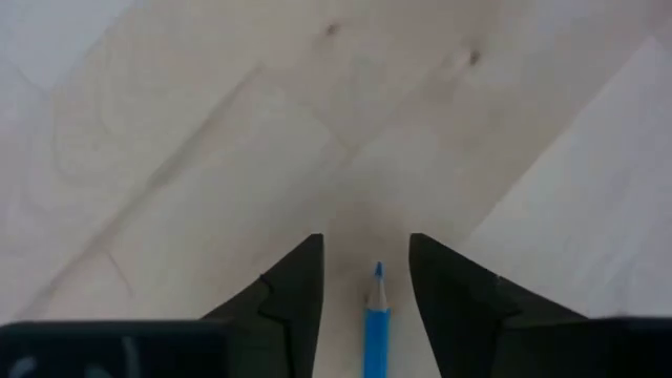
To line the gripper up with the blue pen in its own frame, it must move 3 centimeters down.
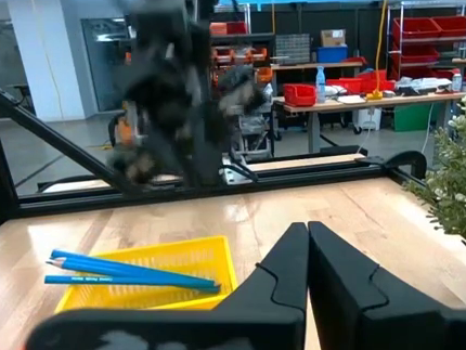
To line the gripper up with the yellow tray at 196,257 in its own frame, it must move 16 centimeters down.
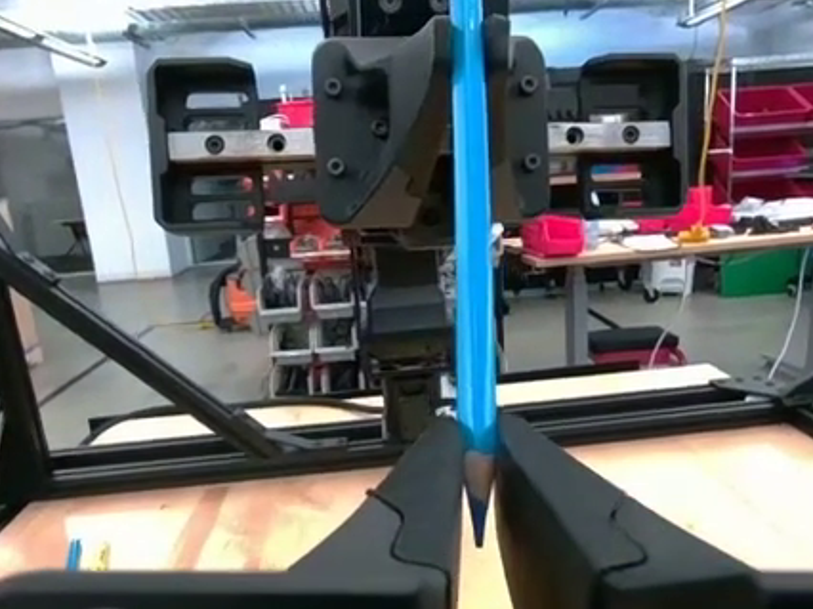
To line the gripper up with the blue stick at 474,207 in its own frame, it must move 4 centimeters up.
